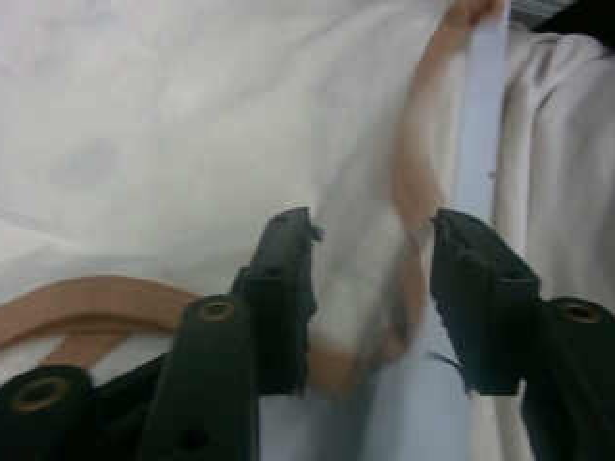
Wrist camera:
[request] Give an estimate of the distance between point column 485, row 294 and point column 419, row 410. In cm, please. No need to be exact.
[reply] about 7cm
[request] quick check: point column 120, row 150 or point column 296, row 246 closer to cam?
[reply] point column 296, row 246
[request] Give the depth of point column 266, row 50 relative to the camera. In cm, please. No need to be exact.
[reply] about 18cm
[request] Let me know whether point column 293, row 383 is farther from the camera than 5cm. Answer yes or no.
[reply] yes
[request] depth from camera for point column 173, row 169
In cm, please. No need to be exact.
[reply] about 15cm
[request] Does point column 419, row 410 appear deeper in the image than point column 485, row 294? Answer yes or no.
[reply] yes
